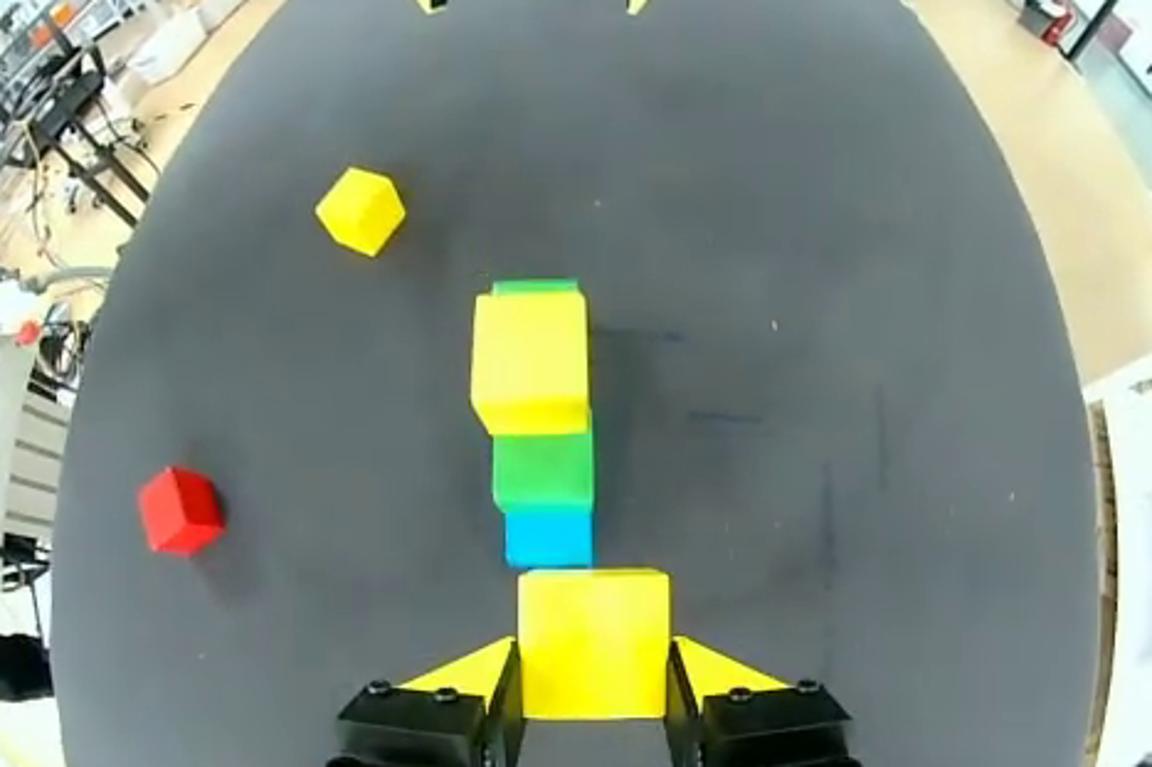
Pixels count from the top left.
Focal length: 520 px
Across the image, toward the green cube located at (538, 472), which way does the red cube located at (183, 521) need to go? Left or right?
Answer:
Right
Is the plain yellow cube located at (593, 627) more than 5 cm in width?
Answer:
No
Image-space vertical direction needed to move the plain yellow cube located at (593, 627) onto the green cube located at (538, 472): up or down?
Answer:
Up
To bring the red cube located at (183, 521) to the plain yellow cube located at (593, 627), should the robot move it toward the left or the right side of the image?
Answer:
Right
To end up at the plain yellow cube located at (593, 627), does the green cube located at (538, 472) have to move farther from the camera or closer to it?
Answer:
Closer
Versus the plain yellow cube located at (593, 627), is the red cube located at (183, 521) closer or farther in camera depth?
Answer:
Farther
